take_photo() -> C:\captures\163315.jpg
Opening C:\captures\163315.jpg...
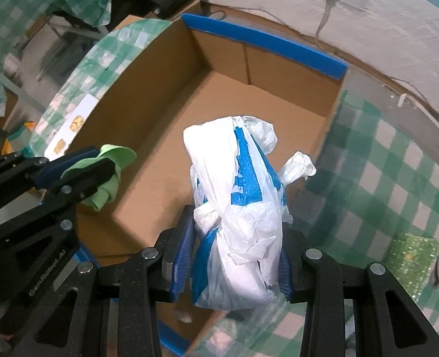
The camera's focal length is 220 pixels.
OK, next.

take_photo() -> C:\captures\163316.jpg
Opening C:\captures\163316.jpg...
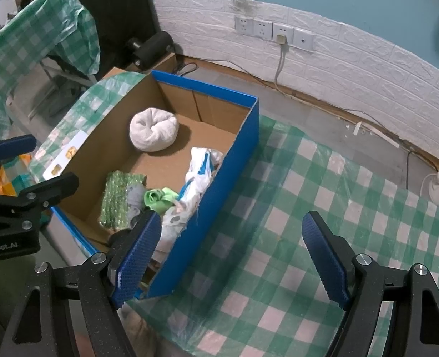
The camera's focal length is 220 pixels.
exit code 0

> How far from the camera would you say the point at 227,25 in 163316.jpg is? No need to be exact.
0.77 m
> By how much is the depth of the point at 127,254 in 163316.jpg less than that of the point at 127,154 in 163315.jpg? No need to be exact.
0.09 m
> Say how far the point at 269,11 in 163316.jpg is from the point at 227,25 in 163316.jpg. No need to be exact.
0.22 m
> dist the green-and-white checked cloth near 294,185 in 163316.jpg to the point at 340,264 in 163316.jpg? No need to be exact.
0.28 m
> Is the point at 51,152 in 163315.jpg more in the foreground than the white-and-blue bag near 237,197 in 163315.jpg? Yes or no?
no
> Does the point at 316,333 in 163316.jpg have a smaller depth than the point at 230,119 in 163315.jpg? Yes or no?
no
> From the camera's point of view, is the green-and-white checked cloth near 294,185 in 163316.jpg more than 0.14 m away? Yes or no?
yes
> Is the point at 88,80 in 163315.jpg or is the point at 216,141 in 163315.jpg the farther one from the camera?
the point at 88,80 in 163315.jpg
